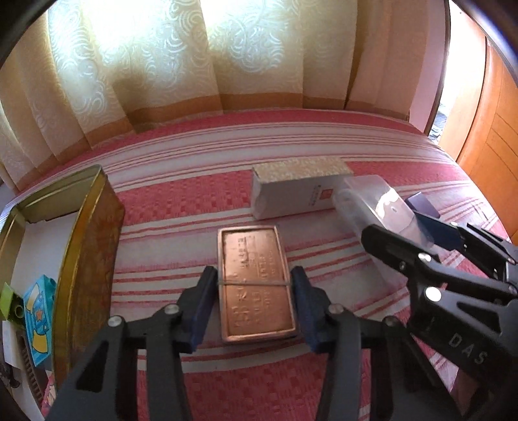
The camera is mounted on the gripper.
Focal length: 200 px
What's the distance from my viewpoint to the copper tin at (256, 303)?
100 mm
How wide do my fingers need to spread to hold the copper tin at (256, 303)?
40 mm
